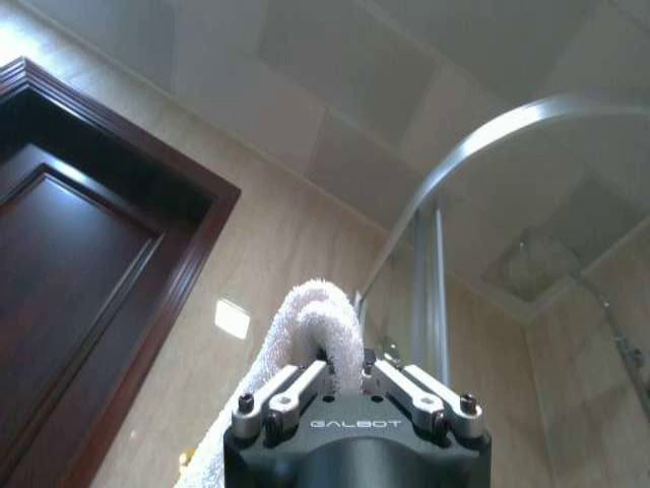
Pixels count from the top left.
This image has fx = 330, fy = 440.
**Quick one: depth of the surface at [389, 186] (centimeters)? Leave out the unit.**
138

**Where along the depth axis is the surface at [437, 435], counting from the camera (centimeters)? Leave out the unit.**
12

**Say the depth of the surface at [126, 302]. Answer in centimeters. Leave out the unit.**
102

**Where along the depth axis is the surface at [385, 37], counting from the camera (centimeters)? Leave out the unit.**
110

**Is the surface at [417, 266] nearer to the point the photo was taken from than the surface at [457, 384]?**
yes

